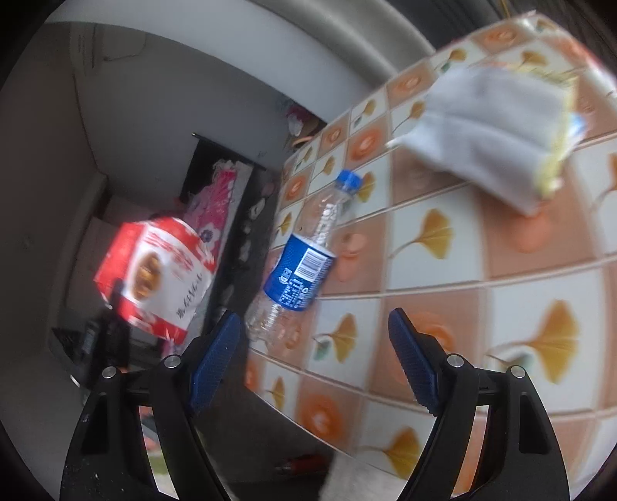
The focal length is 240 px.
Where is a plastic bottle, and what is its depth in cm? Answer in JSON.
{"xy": [273, 317], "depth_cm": 32.2}
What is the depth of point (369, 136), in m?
0.31
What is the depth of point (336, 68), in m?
0.62
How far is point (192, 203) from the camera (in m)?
2.17
